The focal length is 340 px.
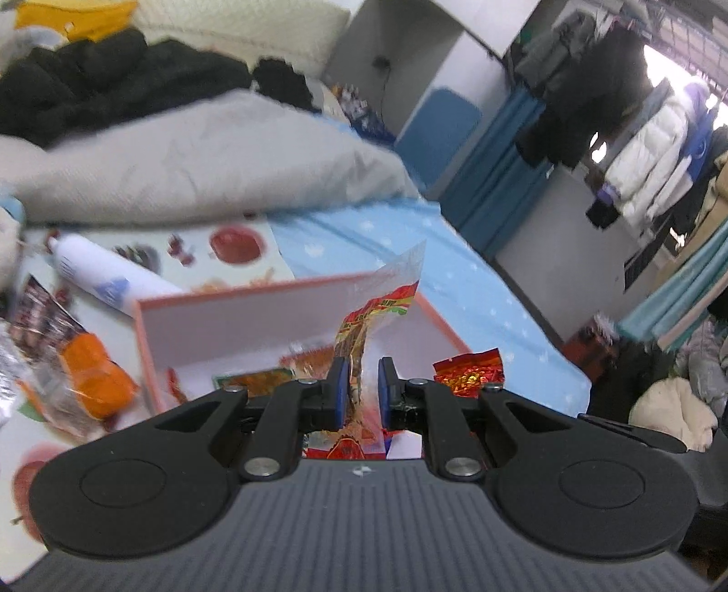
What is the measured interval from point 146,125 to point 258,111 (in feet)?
0.909

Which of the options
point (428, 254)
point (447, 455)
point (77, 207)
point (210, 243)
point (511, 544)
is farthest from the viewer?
point (428, 254)

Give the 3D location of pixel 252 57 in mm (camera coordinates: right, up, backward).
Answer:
(-576, 1184, -1404)

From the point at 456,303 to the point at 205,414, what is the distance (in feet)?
2.138

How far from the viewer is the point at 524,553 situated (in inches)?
1.37

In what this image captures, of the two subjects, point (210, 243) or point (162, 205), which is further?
point (210, 243)

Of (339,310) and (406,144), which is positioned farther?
(406,144)

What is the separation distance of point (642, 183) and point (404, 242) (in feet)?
2.992

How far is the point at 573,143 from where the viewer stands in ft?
3.802

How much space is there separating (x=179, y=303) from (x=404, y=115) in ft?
6.169

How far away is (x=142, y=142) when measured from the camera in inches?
17.69

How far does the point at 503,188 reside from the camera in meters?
2.141

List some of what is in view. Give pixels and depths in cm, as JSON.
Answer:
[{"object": "white bottle", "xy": [104, 273], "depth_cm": 30.2}, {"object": "open pink-rimmed box", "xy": [236, 300], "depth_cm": 31.2}, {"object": "grey duvet", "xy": [204, 164], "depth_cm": 49.5}]

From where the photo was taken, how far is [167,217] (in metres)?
0.442

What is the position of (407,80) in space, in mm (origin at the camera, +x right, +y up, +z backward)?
(260, 1207, -1735)

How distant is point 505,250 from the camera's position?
232.7cm

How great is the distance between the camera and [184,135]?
0.513 metres

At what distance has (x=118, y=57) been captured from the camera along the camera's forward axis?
45.1cm
